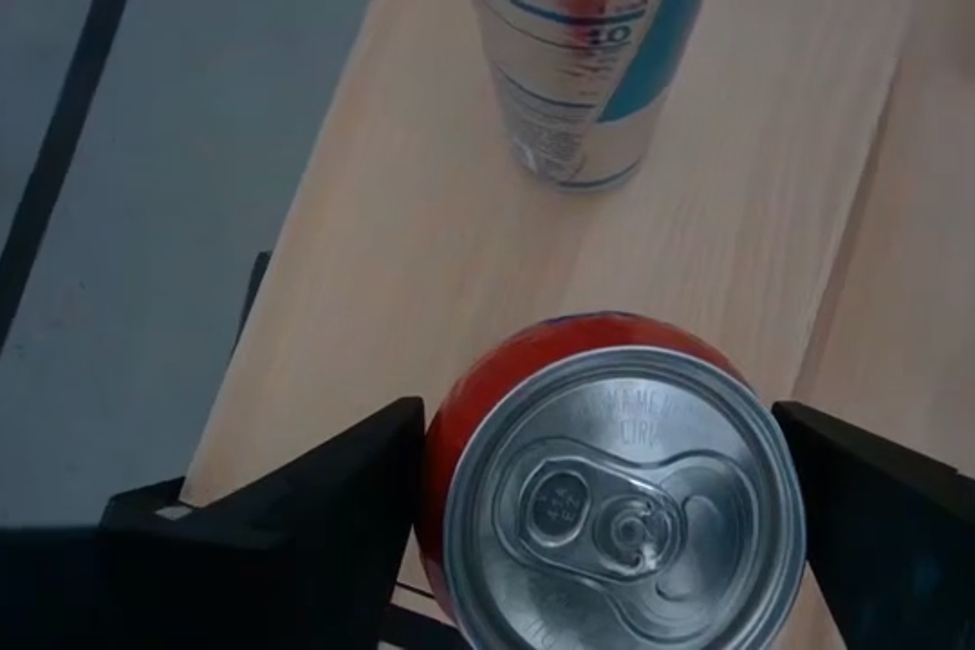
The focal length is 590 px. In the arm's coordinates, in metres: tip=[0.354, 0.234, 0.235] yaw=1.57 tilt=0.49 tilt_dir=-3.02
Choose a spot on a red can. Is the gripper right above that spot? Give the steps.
Red can: at (602, 417)
Where the gripper would land: (614, 433)
Error right in the image ≈ -0.003 m
Error up in the image ≈ 0.003 m
Image right, in the arm's axes = (cos(yaw), sin(yaw)) = (cos(1.57), sin(1.57)) = (0.001, 1.000)
Image up, in the arm's axes = (-sin(yaw), cos(yaw)) = (-1.000, 0.001)
Move = error right × image right + error up × image up = -0.003 × (0.001, 1.000) + 0.003 × (-1.000, 0.001) = (-0.003, -0.003) m
New position = tip + move = (0.354, 0.234) + (-0.003, -0.003) = (0.351, 0.231) m
Distance to move = √((-0.003)² + (-0.003)²) = 0.004 m
Lined up (within 0.02 m)? 0.004 < 0.02, so yes
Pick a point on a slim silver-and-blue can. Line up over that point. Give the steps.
Slim silver-and-blue can: at (585, 55)
Where the gripper would land: (614, 433)
Error right in the image ≈ -0.005 m
Error up in the image ≈ 0.075 m
Image right, in the arm's axes = (cos(yaw), sin(yaw)) = (cos(1.57), sin(1.57)) = (0.001, 1.000)
Image up, in the arm's axes = (-sin(yaw), cos(yaw)) = (-1.000, 0.001)
Move = error right × image right + error up × image up = -0.005 × (0.001, 1.000) + 0.075 × (-1.000, 0.001) = (-0.075, -0.005) m
New position = tip + move = (0.354, 0.234) + (-0.075, -0.005) = (0.279, 0.229) m
Distance to move = √((-0.075)² + (-0.005)²) = 0.075 m
Lined up to begin with (within 0.02 m)? 0.075 ≥ 0.02, so no
